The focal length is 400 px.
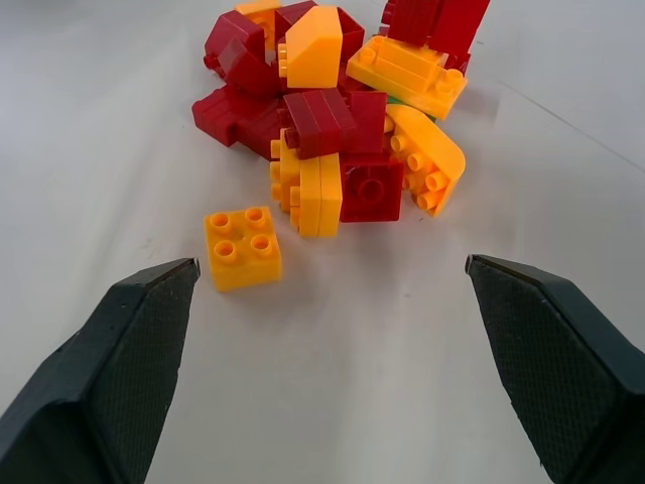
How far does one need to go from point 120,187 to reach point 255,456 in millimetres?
136

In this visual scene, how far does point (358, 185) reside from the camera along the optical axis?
0.176m

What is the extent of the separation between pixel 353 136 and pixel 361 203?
0.031m

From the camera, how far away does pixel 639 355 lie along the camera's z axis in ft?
0.195

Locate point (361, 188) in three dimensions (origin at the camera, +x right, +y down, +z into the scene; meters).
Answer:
(0.019, -0.024, 0.176)

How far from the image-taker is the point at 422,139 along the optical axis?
182 millimetres

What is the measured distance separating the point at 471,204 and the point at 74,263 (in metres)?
0.184

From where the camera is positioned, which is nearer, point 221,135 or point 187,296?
point 187,296

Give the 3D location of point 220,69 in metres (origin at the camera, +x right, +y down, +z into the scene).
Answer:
(-0.053, -0.094, 0.216)

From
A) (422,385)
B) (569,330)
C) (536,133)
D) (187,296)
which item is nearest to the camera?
(569,330)

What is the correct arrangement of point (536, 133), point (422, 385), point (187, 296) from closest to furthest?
point (187, 296)
point (422, 385)
point (536, 133)

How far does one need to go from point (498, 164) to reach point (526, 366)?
0.534ft

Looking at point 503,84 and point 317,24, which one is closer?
point 317,24

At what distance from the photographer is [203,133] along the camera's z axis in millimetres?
212

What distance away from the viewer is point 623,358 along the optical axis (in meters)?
0.059

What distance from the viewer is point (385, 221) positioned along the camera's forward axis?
0.187m

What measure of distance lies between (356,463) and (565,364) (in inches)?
3.66

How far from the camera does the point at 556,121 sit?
237mm

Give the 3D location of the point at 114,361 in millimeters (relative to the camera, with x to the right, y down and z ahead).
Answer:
(-31, 18, 60)

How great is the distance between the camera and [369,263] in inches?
6.95

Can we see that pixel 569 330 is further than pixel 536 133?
No

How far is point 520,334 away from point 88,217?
18.0cm

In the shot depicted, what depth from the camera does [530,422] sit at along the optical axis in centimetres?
7.5
